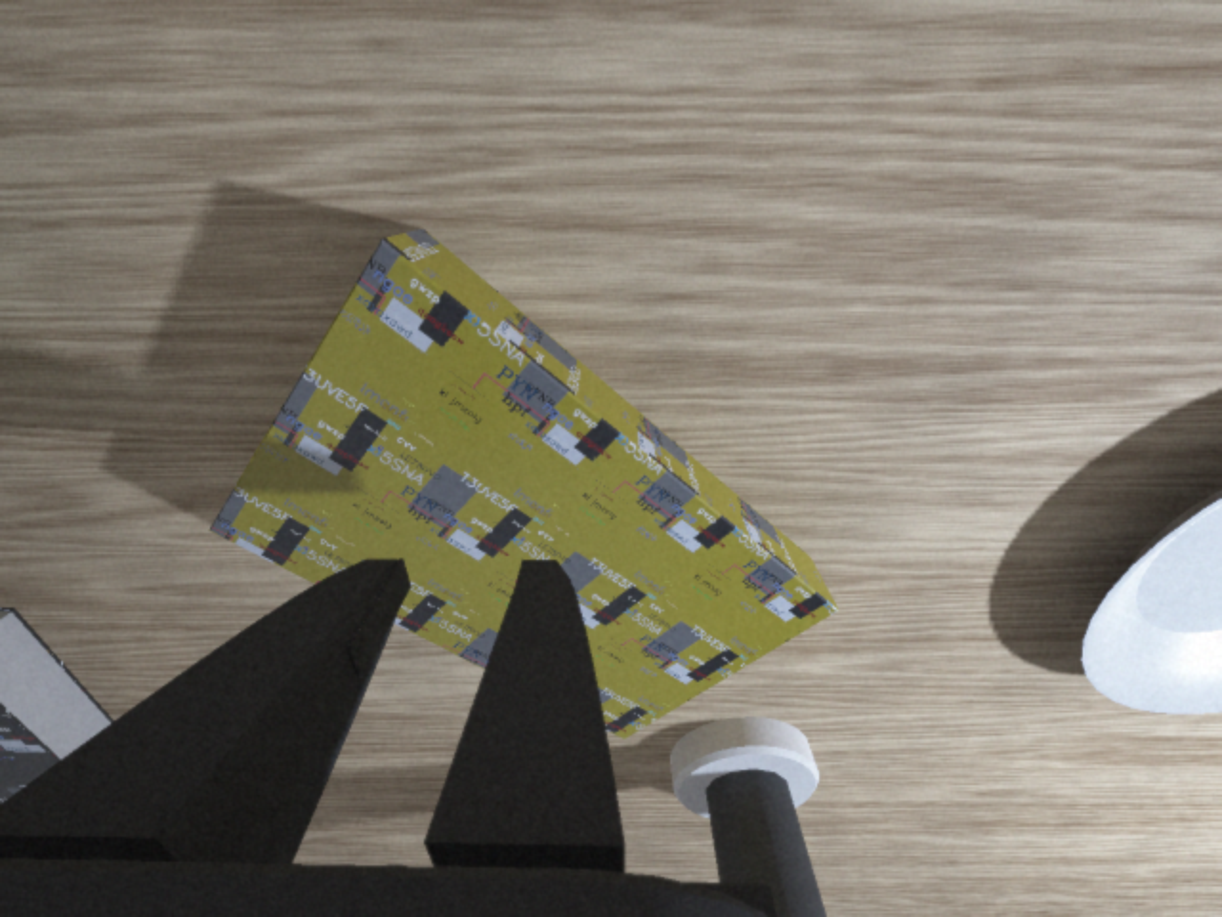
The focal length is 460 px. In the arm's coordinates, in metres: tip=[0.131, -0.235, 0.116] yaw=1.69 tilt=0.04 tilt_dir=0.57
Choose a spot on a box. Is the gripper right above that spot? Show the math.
Box: at (508, 476)
Going straight down, the gripper lands at: (493, 498)
Offset right in the picture ≈ 0.006 m
Offset up in the picture ≈ 0.009 m
Picture right, in the arm's axes = (cos(yaw), sin(yaw)) = (cos(1.69), sin(1.69)) = (-0.119, 0.993)
Picture up, in the arm's axes = (-sin(yaw), cos(yaw)) = (-0.993, -0.119)
Move = offset right × picture right + offset up × picture up = 0.006 × (-0.119, 0.993) + 0.009 × (-0.993, -0.119) = (-0.010, 0.005) m
New position = tip + move = (0.131, -0.235) + (-0.010, 0.005) = (0.121, -0.230) m
Distance to move = √((-0.010)² + 0.005²) = 0.011 m
Lined up (within 0.02 m)? 0.011 < 0.02, so yes
